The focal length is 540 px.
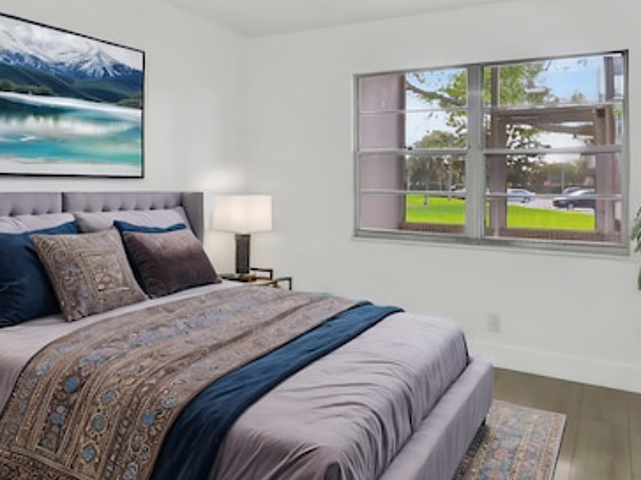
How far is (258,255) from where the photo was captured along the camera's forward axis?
4.90 meters

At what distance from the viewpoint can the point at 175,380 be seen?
1906mm

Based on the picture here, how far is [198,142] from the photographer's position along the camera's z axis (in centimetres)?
432

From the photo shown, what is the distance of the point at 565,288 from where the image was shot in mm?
3670

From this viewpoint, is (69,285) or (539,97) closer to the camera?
(69,285)

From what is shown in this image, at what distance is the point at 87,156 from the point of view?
3.45 m

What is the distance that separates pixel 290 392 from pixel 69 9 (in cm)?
277

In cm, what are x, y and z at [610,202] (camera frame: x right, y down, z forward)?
(195, -26, 360)

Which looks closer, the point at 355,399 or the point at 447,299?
the point at 355,399

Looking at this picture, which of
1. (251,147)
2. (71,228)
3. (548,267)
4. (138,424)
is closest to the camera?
(138,424)

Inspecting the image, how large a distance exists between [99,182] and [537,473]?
299cm

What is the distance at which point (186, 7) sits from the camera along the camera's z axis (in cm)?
401

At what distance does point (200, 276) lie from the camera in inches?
133

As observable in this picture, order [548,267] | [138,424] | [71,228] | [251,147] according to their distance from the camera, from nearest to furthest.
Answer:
[138,424], [71,228], [548,267], [251,147]

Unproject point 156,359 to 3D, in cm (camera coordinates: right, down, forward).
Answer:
(-61, 43, 208)

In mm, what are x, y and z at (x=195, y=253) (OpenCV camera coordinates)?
(-775, 72, 3413)

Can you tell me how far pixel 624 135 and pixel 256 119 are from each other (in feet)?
9.53

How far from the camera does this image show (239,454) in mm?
1661

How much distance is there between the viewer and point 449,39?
12.8ft

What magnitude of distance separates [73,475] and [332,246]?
9.62 ft

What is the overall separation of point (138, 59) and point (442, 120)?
2275 millimetres

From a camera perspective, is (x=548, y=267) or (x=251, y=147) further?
(x=251, y=147)

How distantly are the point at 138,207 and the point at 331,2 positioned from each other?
1.98 meters
